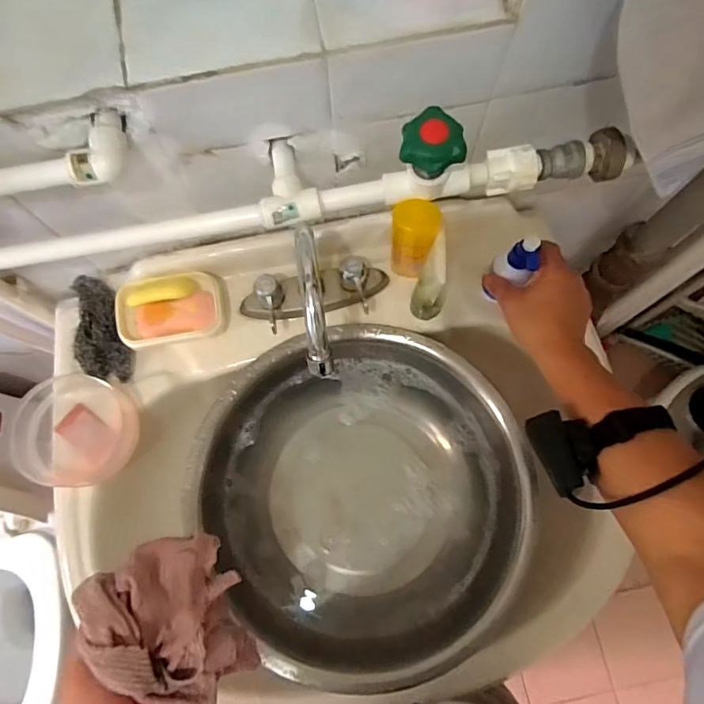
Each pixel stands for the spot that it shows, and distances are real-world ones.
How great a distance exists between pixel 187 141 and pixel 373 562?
1.651 ft

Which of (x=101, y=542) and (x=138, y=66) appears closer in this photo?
(x=138, y=66)

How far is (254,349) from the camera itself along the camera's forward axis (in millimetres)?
636

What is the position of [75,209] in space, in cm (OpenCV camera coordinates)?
(-27.9, -14.4, 51.5)

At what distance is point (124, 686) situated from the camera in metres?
0.329

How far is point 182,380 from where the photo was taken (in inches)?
24.42

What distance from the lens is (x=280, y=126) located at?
0.457m

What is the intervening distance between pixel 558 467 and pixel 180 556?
12.52 inches

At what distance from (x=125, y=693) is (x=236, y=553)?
269 mm

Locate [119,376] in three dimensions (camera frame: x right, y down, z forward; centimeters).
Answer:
(-27.7, 3.0, 60.7)

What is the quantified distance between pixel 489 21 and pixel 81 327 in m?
0.516

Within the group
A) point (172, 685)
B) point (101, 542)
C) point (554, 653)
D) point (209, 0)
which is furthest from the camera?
point (554, 653)

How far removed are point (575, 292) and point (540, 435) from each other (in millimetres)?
156

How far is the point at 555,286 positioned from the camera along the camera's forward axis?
504mm

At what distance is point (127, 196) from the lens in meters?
0.502

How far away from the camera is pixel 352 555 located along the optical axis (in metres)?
0.619

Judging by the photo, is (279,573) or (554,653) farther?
(554,653)

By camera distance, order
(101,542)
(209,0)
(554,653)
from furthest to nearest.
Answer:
(554,653)
(101,542)
(209,0)

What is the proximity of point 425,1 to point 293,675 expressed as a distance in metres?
0.614

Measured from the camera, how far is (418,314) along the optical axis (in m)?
0.629

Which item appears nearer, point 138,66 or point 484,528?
point 138,66

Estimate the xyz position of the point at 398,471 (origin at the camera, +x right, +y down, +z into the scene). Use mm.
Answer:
(59, 152, 646)

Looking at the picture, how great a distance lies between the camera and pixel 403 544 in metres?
0.638
